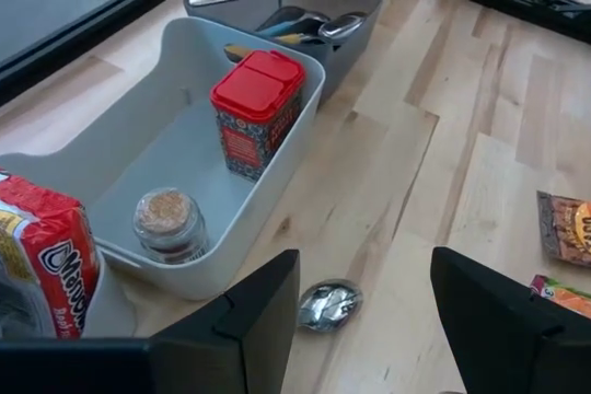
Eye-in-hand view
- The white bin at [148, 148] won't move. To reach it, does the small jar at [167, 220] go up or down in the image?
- up
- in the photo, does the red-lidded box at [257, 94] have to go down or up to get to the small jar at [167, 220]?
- down
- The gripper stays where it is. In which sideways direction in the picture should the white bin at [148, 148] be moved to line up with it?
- right
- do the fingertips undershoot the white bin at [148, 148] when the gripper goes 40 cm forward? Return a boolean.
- false
